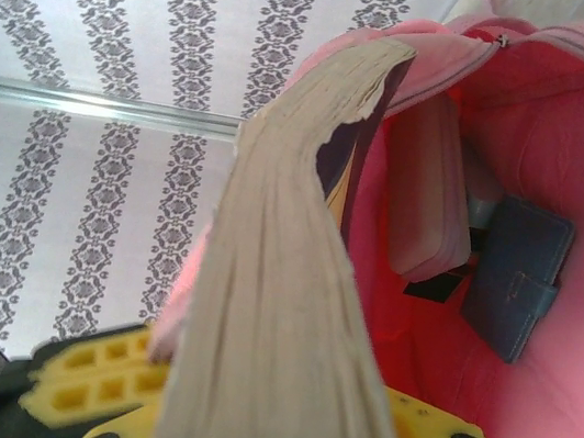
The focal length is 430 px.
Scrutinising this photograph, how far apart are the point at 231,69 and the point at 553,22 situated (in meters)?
0.516

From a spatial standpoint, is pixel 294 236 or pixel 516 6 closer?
pixel 294 236

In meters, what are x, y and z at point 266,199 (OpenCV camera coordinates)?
(-0.004, -0.003, 0.075)

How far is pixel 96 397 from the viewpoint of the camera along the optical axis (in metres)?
0.125

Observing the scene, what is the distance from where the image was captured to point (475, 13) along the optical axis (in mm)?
499

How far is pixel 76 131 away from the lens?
2.757 feet

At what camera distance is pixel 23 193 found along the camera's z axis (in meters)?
0.780

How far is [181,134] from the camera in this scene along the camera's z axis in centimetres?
89.1

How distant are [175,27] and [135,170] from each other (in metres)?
0.293

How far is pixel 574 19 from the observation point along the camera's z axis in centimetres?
35.0

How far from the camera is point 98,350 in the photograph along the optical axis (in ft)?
0.486

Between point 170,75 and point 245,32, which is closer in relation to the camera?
point 245,32

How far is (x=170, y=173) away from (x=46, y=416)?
77.5 centimetres

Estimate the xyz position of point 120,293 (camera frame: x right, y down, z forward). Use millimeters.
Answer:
(-307, 133, 763)

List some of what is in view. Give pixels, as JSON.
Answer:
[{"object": "dark wallet", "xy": [515, 273]}, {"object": "pinkish case", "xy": [427, 190]}]

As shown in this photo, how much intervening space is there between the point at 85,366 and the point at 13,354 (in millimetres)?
698

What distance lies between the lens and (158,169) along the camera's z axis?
855 millimetres

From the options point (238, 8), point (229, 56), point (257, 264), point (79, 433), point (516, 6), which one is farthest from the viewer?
point (229, 56)
